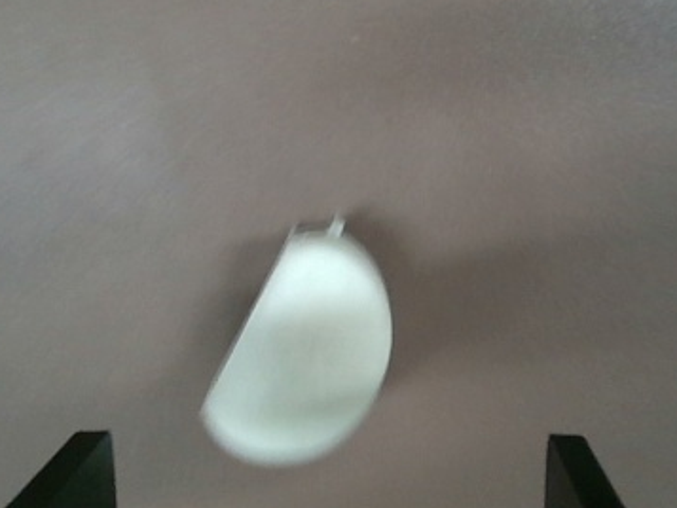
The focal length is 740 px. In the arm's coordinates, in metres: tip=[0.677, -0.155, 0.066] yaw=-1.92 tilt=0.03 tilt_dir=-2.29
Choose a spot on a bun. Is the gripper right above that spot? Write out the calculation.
Bun: at (300, 349)
Spot straight below the gripper: (333, 424)
Offset right in the picture ≈ -0.008 m
Offset up in the picture ≈ 0.020 m
Picture right, in the arm's axes = (cos(yaw), sin(yaw)) = (cos(-1.92), sin(-1.92)) = (-0.342, -0.940)
Picture up, in the arm's axes = (-sin(yaw), cos(yaw)) = (0.940, -0.342)
Move = offset right * picture right + offset up * picture up = -0.008 * (-0.342, -0.940) + 0.020 * (0.940, -0.342) = (0.022, 0.001) m
Target = tip + move = (0.677, -0.155) + (0.022, 0.001) = (0.699, -0.154) m
Length of the move = sqrt(0.022^2 + 0.001^2) = 0.022 m
Lined up (within 0.02 m)? 0.022 >= 0.02, so no
